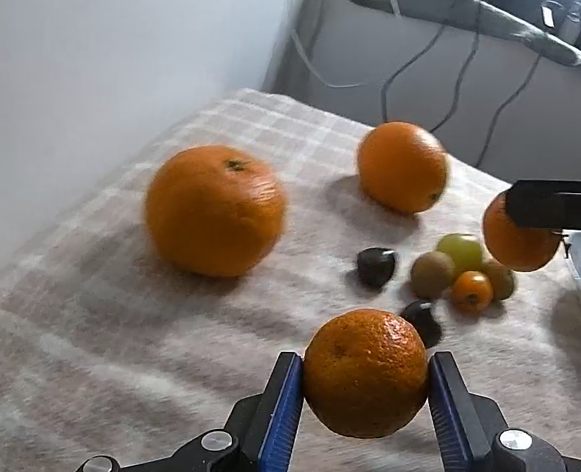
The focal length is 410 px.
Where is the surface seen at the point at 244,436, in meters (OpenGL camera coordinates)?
(-0.012, -0.044, -0.083)

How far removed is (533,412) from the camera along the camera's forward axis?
0.169 metres

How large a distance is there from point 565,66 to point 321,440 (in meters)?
0.692

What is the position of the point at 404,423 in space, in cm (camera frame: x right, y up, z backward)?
(3.2, -5.6, -10.9)

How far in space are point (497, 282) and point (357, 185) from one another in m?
0.137

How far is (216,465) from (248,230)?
0.127 m

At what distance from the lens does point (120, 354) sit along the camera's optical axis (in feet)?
0.529

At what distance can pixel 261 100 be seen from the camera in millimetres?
427

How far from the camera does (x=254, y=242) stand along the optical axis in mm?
194

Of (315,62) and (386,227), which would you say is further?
(315,62)

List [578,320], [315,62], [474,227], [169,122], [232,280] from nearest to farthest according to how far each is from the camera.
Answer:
[232,280]
[578,320]
[474,227]
[169,122]
[315,62]

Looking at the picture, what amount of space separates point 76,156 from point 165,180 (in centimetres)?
10.4

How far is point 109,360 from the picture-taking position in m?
0.157

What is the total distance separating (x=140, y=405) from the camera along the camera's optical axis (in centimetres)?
14.5

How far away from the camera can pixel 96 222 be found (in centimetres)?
22.6

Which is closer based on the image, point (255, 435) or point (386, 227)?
point (255, 435)

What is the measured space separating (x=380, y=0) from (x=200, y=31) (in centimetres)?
36.8

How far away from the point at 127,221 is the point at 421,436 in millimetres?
196

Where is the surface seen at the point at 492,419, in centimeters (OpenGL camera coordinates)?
(4.5, -4.3, -7.9)

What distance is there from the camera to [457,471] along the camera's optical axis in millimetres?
72

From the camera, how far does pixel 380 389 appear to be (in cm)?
10.4

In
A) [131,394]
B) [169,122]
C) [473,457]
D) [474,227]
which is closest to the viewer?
[473,457]

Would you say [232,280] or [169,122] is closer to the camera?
[232,280]
